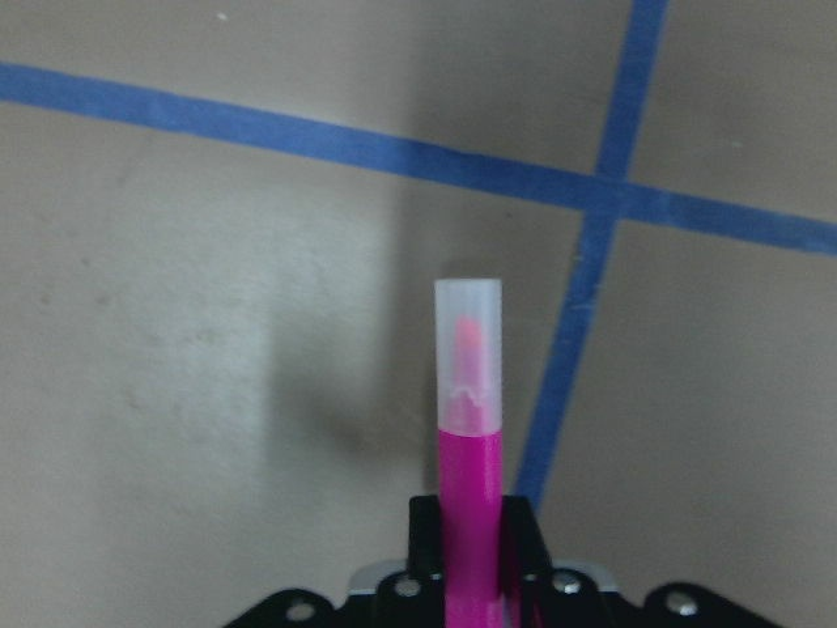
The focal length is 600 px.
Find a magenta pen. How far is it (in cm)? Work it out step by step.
Pixel: (466, 301)
Edges: (439, 453), (501, 453)
Span in the image = 501 - 439 = 62 px
Actual span ~ 1.5 cm
Depth = focal length * actual span / span in the image = 600 * 1.5 / 62 = 14.5 cm
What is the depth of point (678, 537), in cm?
20.3
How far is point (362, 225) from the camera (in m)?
0.179
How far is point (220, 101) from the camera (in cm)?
17.1
